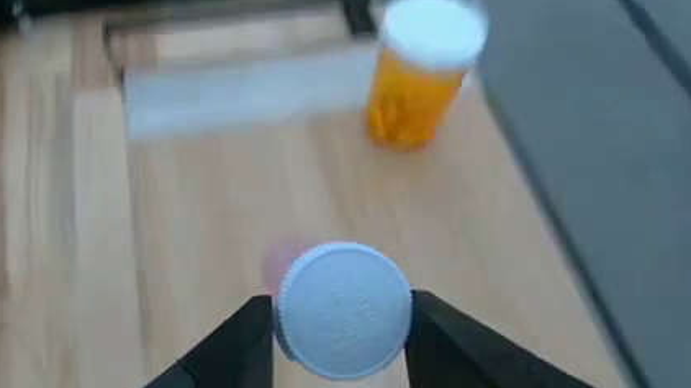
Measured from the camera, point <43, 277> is 364 mm away.
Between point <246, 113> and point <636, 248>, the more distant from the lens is point <636, 248>.
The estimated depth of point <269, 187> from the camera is 260 mm.
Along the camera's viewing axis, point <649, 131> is 1683 mm out.
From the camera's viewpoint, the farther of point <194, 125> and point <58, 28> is point <58, 28>.
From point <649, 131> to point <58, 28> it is 1671 mm.
